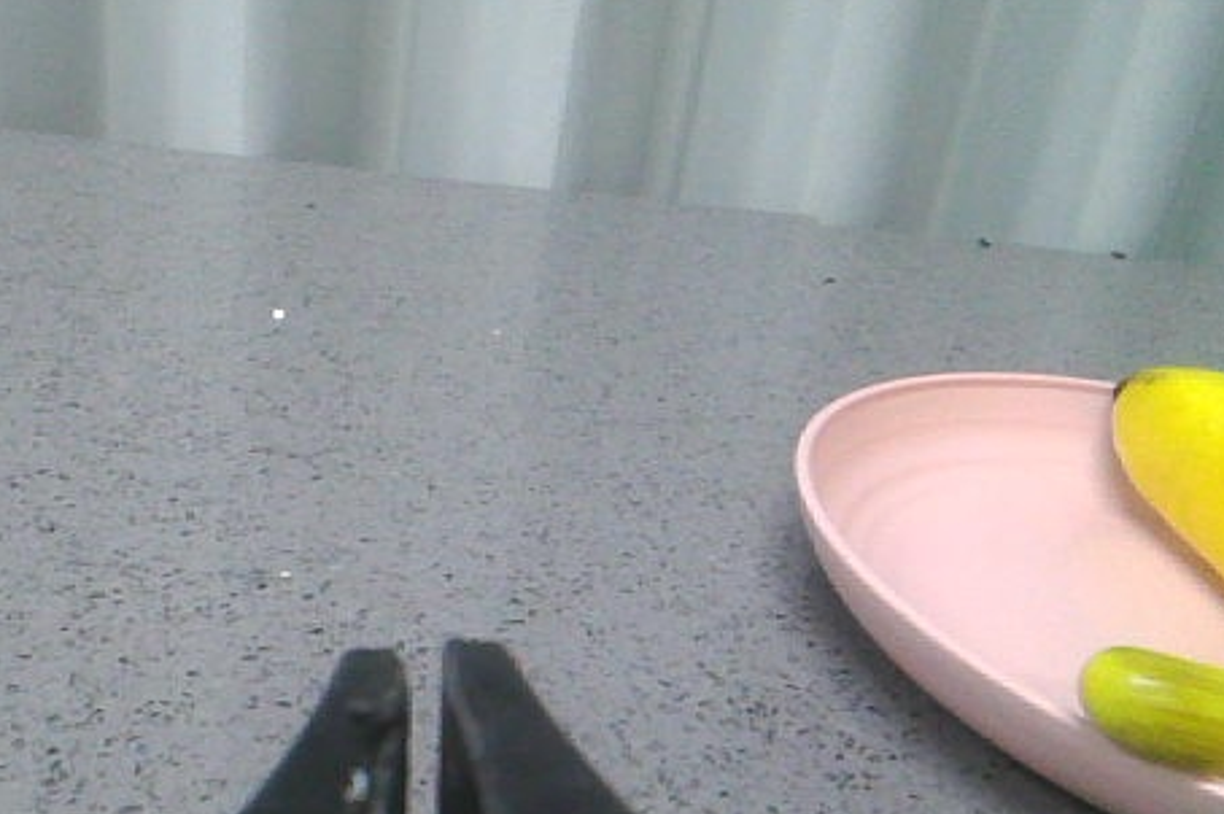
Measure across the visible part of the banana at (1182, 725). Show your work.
Real span: about 1.7 cm
Endpoints: (1178, 766), (1190, 661)
Apparent span = sqrt((1190 - 1178)^2 + (766 - 661)^2) = 106 px
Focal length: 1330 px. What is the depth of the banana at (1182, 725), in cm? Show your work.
Distance from the camera = focal length * real span / apparent span = 1330 * 1.7 / 106 = 21.3 cm
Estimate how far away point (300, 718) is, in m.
0.251
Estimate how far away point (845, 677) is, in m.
0.281
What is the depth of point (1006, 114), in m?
0.640
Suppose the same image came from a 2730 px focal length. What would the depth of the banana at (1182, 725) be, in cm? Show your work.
Distance from the camera = focal length * real span / apparent span = 2730 * 1.7 / 106 = 43.8 cm
